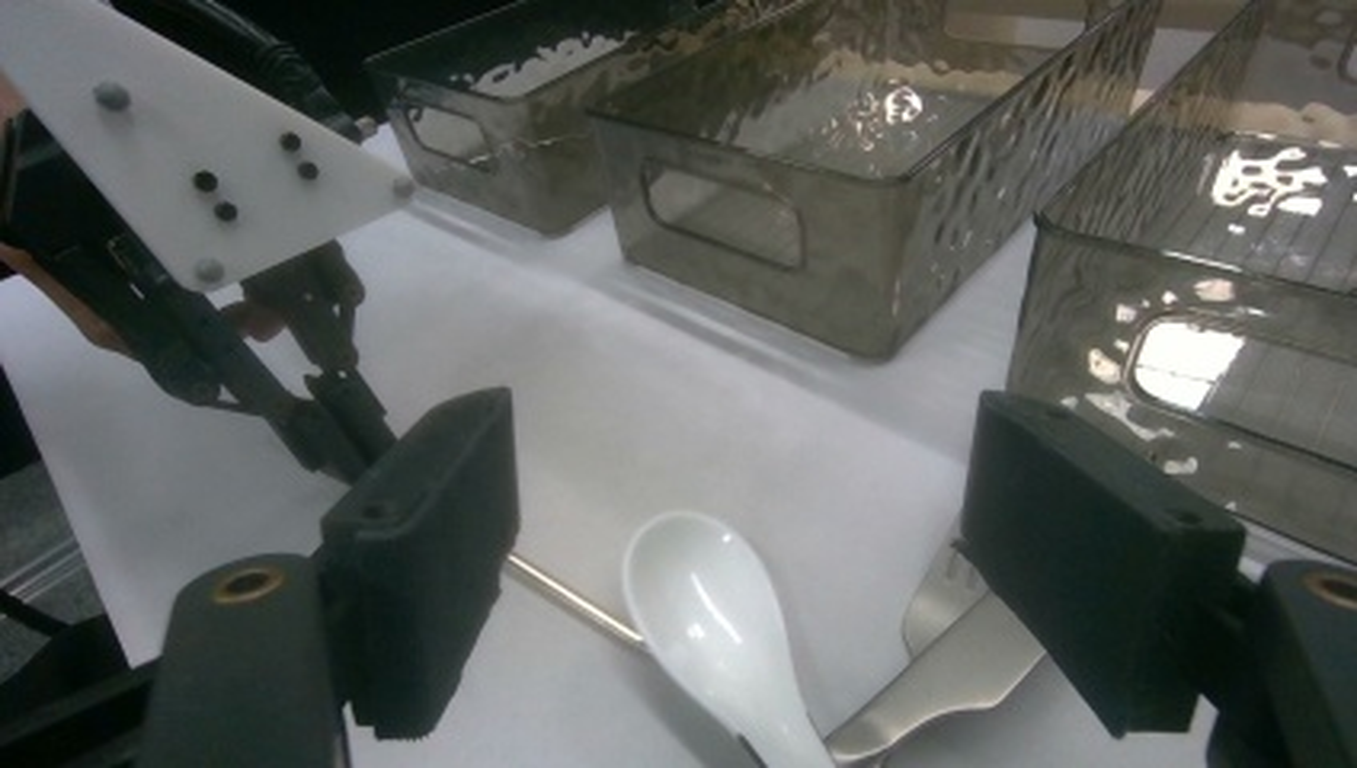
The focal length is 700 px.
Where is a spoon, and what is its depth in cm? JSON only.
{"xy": [705, 609], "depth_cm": 19.7}
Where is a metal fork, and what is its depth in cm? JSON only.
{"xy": [964, 673], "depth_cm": 16.4}
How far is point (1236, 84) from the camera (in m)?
0.330
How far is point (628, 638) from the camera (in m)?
0.199
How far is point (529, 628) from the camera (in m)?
0.206
